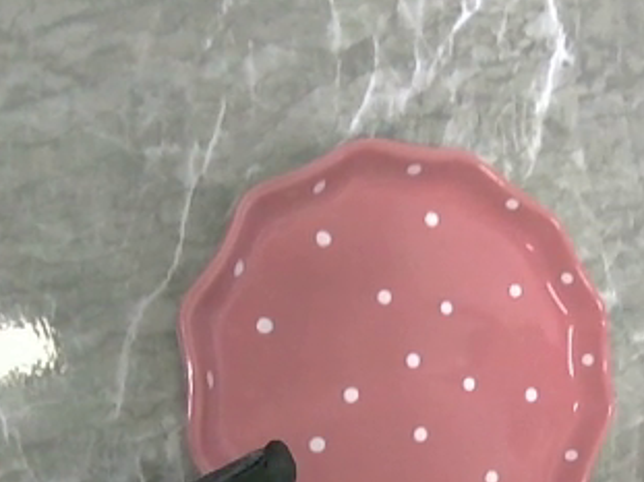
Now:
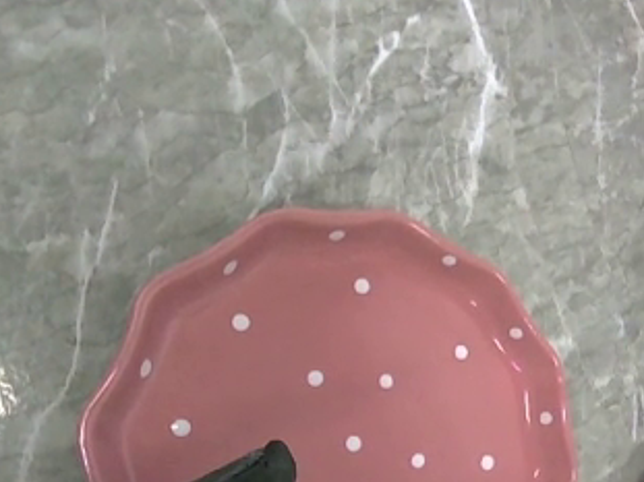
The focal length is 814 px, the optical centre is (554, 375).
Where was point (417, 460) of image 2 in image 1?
[468, 383]
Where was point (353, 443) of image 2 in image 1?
[412, 360]
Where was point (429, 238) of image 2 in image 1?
[496, 181]
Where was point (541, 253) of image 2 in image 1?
[593, 211]
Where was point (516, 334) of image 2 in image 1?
[567, 279]
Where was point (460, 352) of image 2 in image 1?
[514, 290]
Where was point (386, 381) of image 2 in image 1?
[446, 308]
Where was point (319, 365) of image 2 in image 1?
[389, 285]
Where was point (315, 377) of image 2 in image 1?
[384, 296]
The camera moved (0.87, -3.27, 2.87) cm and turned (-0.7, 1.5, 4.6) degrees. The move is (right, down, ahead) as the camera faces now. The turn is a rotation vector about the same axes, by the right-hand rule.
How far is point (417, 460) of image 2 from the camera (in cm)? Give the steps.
Match in image 1: (468, 383)
Lens distortion: small
Corrected for the turn = (468, 383) rotated by (0.7, -1.5, -4.6) degrees = (447, 381)
Shift in y = 381 - 460 = -79 px
Pixels from centre = 381 - 375 = 6 px
Depth = (focal length * move down - pixels from centre * move ahead) / shift = (814 * (-3.27) - 6 * 2.87) / (-79) = (-2661.78 - 17.22) / (-79) = -2679 / (-79) = 33.9 cm
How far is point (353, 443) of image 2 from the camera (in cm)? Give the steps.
Match in image 1: (412, 360)
Lens distortion: small
Corrected for the turn = (412, 360) rotated by (0.7, -1.5, -4.6) degrees = (389, 362)
Shift in y = 362 - 443 = -81 px
Pixels from centre = 362 - 375 = -13 px
Depth = (focal length * move down - pixels from centre * move ahead) / shift = (814 * (-3.27) - (-13) * 2.87) / (-81) = (-2661.78 - (-37.31)) / (-81) = -2624.47 / (-81) = 32.4 cm
